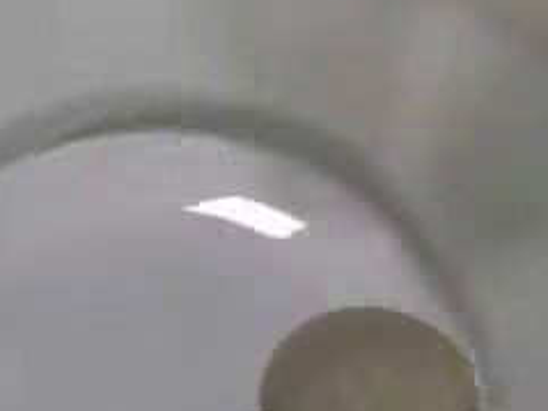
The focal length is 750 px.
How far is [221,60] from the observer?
381mm

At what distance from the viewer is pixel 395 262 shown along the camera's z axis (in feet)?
1.23

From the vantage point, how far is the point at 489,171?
397 mm

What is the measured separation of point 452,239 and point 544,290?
0.06 m

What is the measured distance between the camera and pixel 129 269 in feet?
1.20

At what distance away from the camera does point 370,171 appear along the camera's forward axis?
38.8cm

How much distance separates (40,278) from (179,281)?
0.211 feet

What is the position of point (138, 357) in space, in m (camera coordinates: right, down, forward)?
(-0.065, 0.074, 0.367)

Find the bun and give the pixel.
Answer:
(368,398)

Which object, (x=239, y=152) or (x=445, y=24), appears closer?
(x=239, y=152)

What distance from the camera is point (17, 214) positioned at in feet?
1.15

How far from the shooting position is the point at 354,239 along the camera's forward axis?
1.213ft

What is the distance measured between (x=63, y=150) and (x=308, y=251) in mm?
123

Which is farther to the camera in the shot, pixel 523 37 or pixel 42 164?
pixel 523 37

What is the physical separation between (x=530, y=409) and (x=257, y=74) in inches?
9.13

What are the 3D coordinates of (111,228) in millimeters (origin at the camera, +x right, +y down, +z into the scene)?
(-76, 11, 362)

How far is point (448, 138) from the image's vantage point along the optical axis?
39.4 centimetres

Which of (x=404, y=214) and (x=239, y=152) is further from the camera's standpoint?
(x=404, y=214)
